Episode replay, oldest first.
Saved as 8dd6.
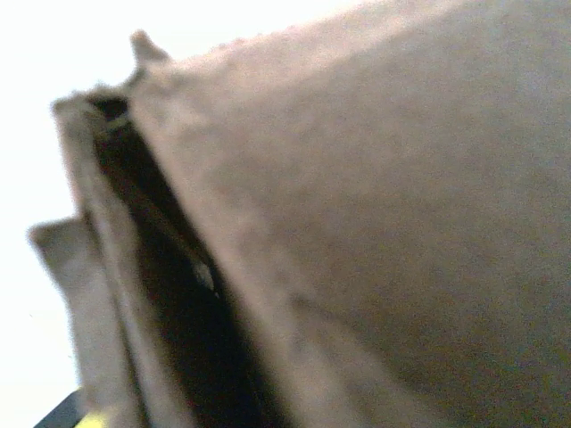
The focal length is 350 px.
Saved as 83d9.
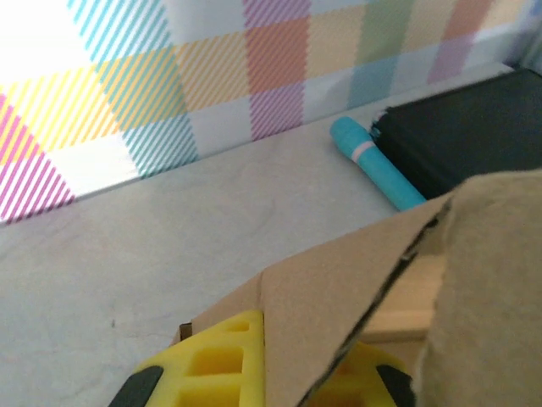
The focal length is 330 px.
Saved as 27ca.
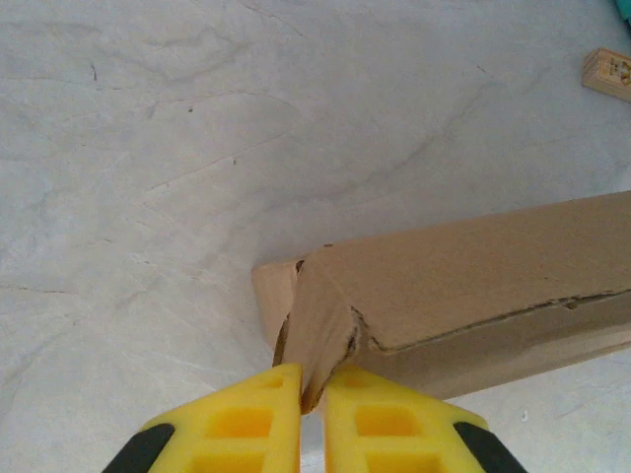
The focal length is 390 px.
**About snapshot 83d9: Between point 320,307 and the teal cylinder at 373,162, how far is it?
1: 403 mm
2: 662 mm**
1: 403 mm

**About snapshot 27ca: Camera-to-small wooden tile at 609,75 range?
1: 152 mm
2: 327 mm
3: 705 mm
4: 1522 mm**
2: 327 mm

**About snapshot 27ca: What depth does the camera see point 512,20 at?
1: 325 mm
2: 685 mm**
1: 325 mm

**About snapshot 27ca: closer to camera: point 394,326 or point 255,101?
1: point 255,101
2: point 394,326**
2: point 394,326

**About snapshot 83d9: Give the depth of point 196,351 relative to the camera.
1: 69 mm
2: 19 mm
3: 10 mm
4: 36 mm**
1: 69 mm

